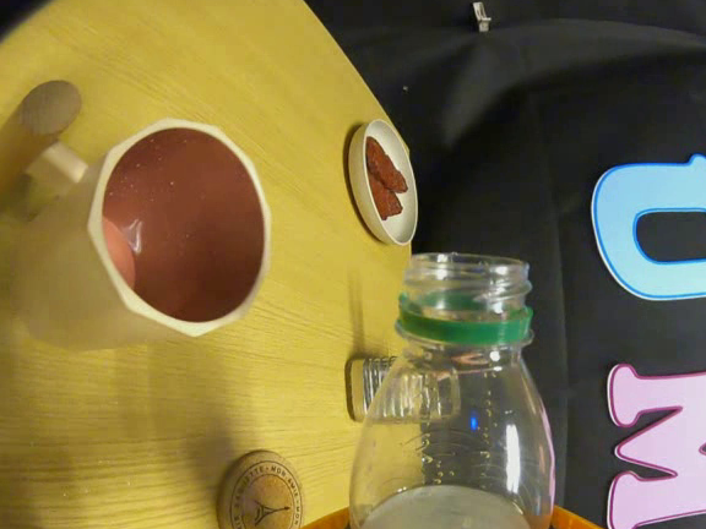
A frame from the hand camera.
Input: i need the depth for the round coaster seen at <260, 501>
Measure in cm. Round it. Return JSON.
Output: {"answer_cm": 24}
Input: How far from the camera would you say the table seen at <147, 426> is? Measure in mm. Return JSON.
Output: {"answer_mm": 195}
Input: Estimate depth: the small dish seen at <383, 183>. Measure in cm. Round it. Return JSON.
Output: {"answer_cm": 57}
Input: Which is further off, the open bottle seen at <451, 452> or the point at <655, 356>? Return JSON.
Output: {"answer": "point at <655, 356>"}
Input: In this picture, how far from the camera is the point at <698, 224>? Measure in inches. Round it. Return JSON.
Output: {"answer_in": 21}
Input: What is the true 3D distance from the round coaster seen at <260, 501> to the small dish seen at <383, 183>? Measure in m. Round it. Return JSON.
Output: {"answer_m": 0.48}
